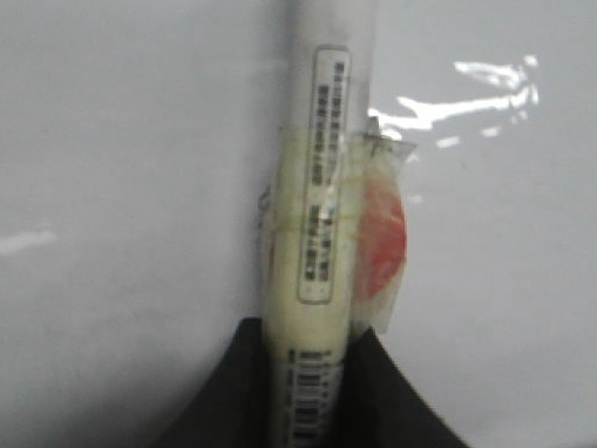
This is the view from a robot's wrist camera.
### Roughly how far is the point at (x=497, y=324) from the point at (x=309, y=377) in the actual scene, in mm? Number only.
58

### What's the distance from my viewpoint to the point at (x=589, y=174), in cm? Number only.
13.0

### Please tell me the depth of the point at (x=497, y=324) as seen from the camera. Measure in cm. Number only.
13.7

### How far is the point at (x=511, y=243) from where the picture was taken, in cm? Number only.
13.2

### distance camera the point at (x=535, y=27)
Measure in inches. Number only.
4.8

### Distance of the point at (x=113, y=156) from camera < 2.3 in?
No

